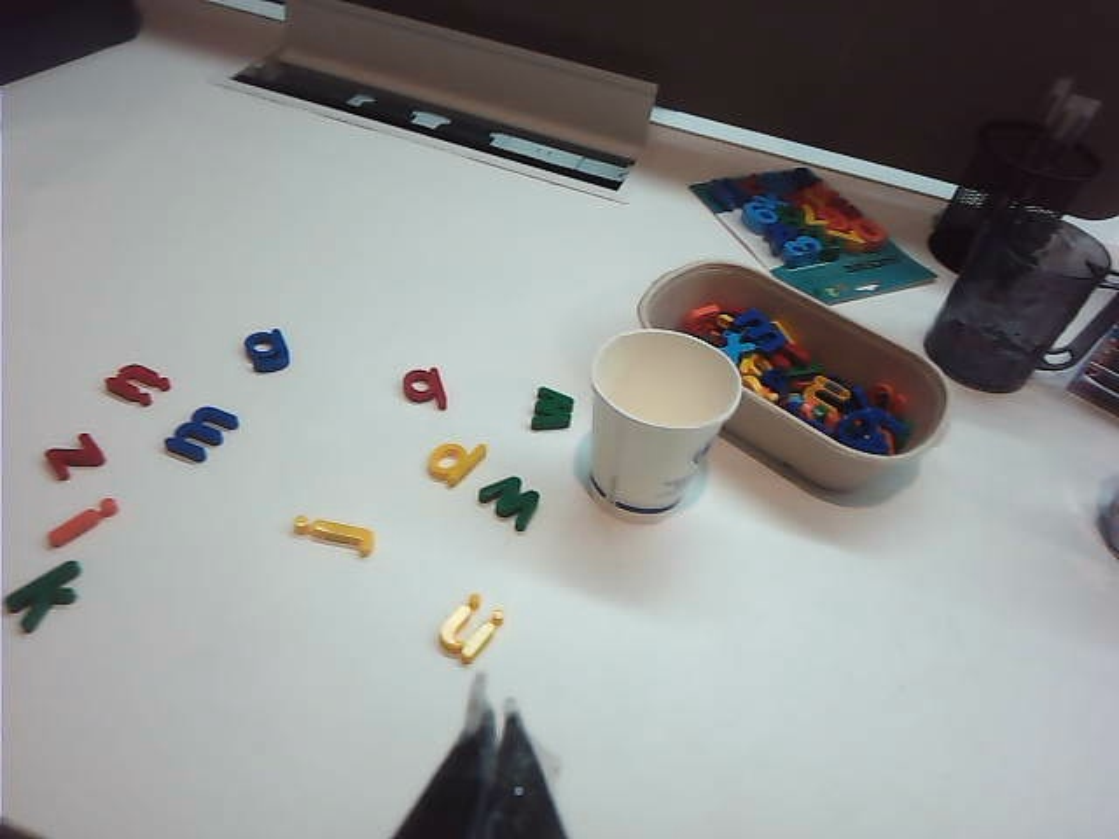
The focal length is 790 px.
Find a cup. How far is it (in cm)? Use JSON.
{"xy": [667, 388], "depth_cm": 42.9}
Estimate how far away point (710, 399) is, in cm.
41.2
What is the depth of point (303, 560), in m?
0.39
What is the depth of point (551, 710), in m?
0.35
